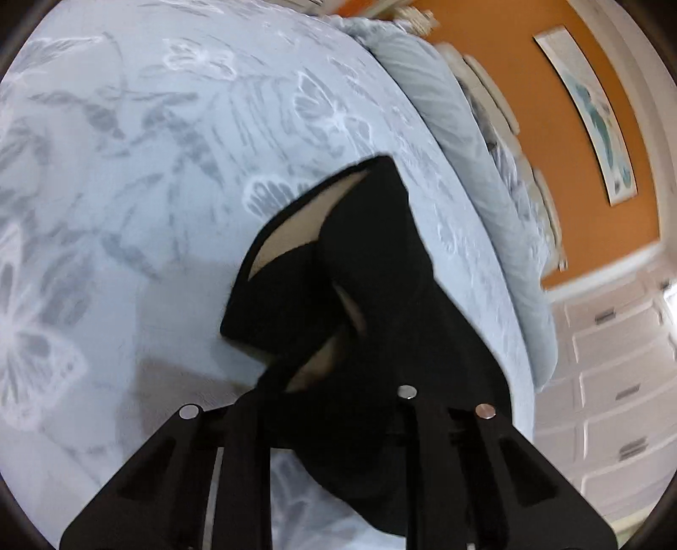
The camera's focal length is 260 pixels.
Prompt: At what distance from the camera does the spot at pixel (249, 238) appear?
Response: around 12.5 centimetres

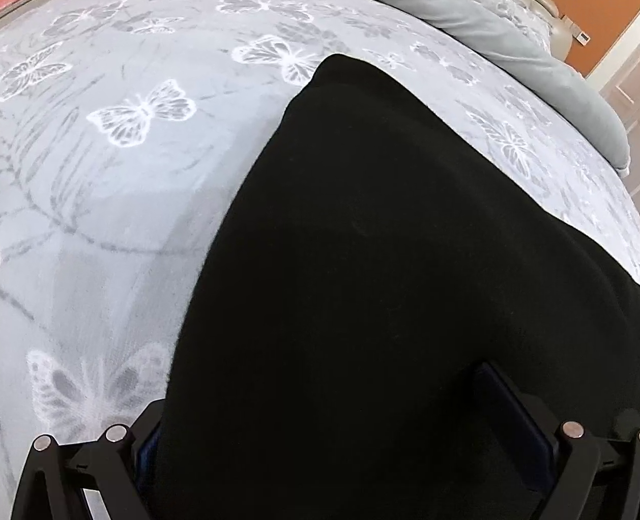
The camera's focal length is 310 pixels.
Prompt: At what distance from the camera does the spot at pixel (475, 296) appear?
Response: around 12.2 centimetres

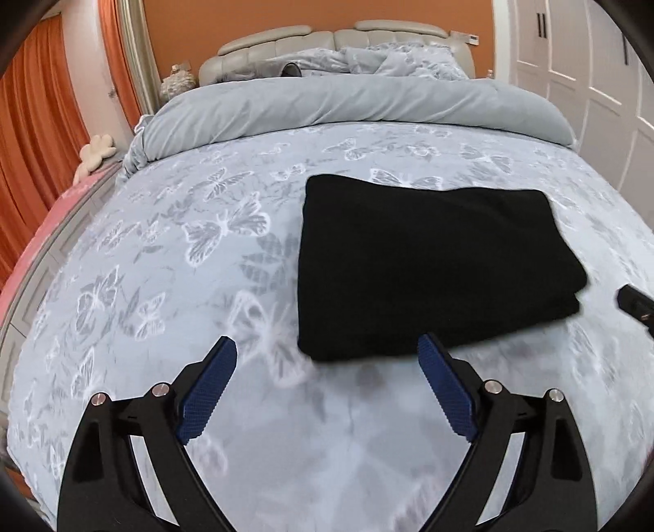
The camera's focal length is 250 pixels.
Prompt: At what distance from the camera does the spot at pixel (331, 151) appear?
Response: around 51.4 centimetres

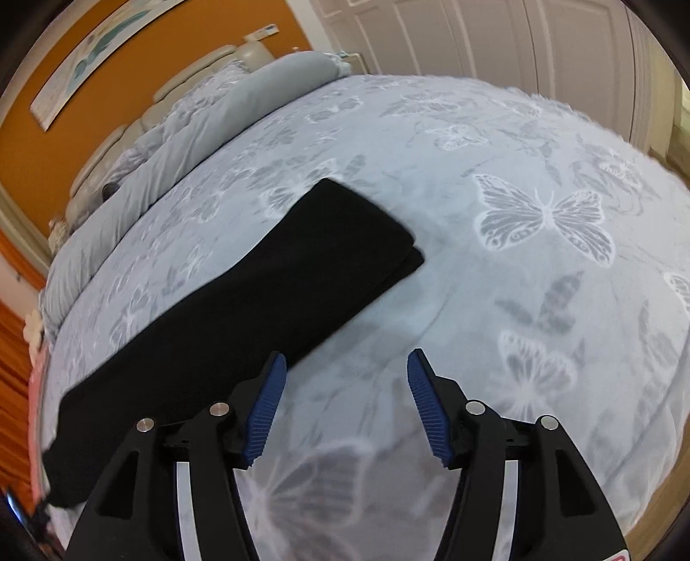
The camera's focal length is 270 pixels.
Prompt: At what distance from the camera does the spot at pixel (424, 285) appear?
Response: around 17.1 centimetres

